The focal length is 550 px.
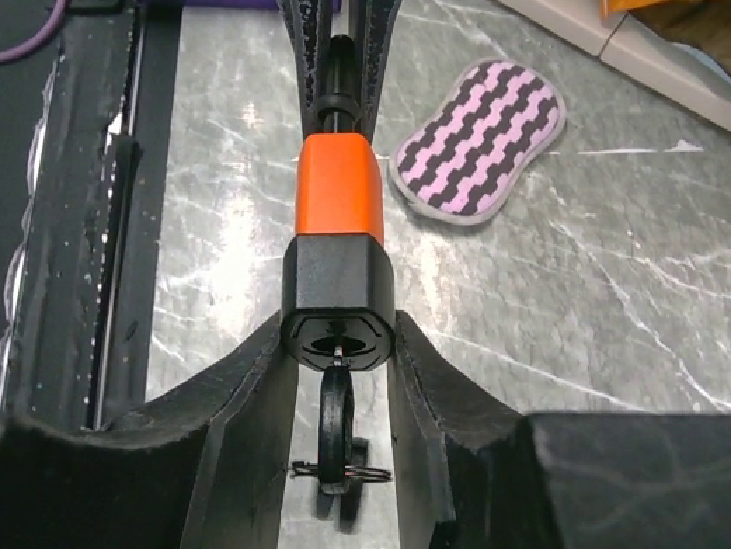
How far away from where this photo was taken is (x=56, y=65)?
461mm

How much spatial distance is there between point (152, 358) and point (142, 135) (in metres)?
0.19

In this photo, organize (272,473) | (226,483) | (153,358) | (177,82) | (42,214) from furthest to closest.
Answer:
(177,82), (42,214), (153,358), (272,473), (226,483)

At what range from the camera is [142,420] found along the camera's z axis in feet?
0.25

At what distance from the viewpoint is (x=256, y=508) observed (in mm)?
90

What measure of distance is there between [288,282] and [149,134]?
395 millimetres

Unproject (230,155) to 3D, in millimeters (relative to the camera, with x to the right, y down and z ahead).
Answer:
(-109, -96, 441)

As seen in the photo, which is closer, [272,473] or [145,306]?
[272,473]

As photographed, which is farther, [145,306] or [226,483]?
[145,306]

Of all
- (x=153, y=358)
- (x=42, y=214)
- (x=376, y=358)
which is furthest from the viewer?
(x=42, y=214)

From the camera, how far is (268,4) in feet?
1.54

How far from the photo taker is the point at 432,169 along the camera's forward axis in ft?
1.35

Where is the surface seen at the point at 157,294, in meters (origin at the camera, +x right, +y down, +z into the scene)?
(-0.155, 0.015, 0.411)

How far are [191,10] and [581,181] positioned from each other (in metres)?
0.37

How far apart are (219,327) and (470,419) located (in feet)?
1.14

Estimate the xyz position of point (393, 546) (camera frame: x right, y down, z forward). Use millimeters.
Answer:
(18, 177, 364)

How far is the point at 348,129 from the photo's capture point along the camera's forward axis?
0.434 ft

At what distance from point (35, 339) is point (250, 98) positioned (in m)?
0.25

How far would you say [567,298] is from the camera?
40.6 centimetres

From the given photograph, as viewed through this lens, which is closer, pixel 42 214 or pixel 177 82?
pixel 42 214

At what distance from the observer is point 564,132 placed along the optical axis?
1.448 feet

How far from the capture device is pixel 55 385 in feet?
1.29

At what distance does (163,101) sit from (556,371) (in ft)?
1.25
